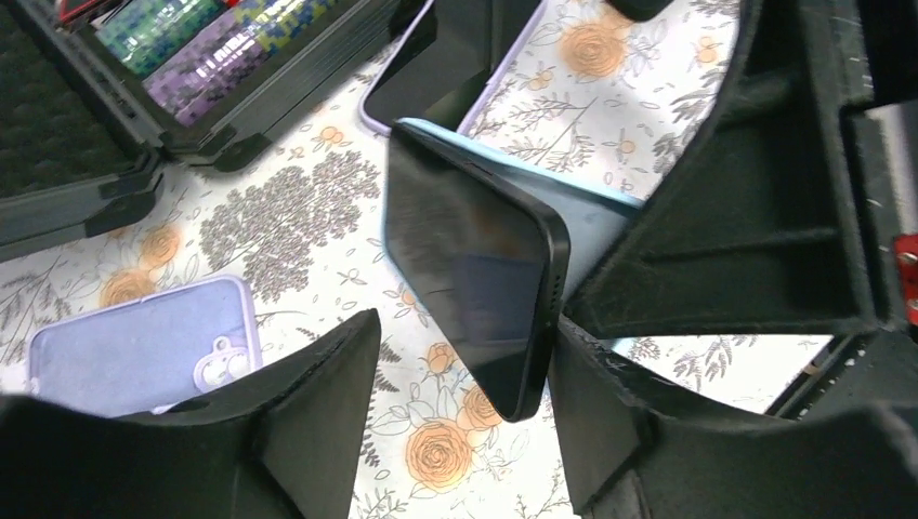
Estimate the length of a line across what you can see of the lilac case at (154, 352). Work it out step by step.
Real size ≈ 15.8 cm
Edge pixels: (29, 390), (254, 323)
Size in the image = √((254 - 29)² + (390 - 323)²) = 235 px
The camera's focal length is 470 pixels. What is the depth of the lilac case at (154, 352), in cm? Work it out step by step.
Distance from the camera = focal length × real size / size in the image = 470 × 15.8 / 235 = 31.6 cm
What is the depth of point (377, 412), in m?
0.286
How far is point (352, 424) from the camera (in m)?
0.117
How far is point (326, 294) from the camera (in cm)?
30.5
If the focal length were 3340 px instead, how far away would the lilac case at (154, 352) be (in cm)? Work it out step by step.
Distance from the camera = focal length × real size / size in the image = 3340 × 15.8 / 235 = 224.6 cm
